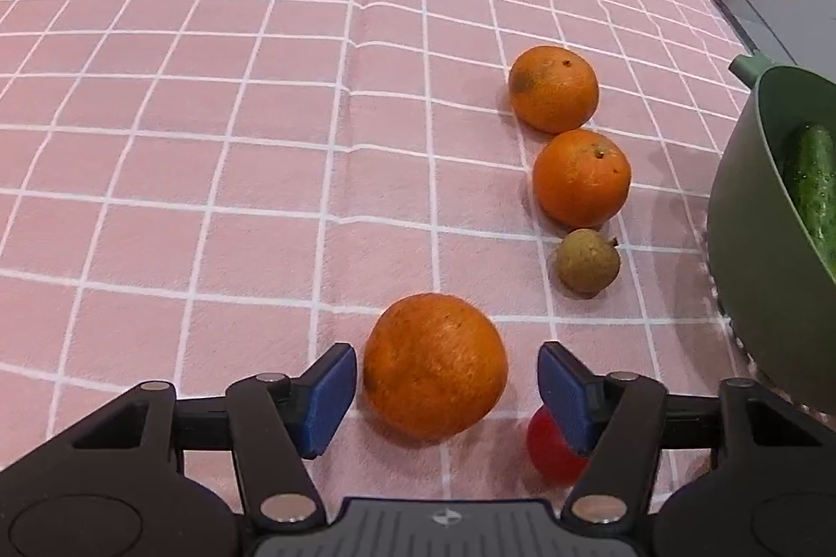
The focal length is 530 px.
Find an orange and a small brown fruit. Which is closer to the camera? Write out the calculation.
Orange: pixel (433, 351), depth: about 15.2 cm
Small brown fruit: pixel (586, 262), depth: about 20.6 cm
Depths: 15.2 < 20.6
Closer: orange
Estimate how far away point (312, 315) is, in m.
0.186
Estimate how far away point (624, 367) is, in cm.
20.6
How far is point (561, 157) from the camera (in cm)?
22.0
